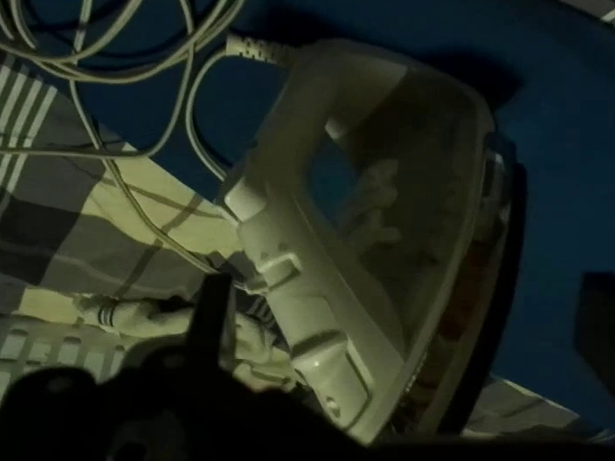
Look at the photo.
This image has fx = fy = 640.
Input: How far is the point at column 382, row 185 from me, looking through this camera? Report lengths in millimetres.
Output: ~345 mm
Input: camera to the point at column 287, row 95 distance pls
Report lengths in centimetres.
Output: ~34.2 cm
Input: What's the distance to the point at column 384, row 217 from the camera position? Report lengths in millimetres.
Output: ~323 mm
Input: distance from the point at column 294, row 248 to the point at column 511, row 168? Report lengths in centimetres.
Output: ~13.4 cm
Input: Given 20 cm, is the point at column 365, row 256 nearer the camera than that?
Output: no
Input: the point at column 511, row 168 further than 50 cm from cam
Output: no
